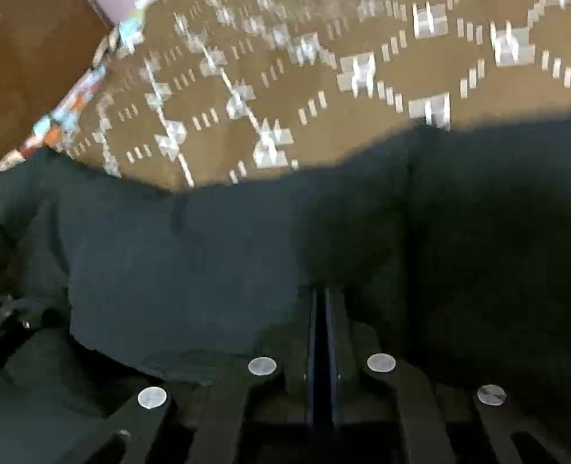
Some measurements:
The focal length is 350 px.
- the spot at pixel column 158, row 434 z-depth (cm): 5.7
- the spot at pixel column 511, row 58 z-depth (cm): 15.6
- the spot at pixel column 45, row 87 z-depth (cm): 82.6
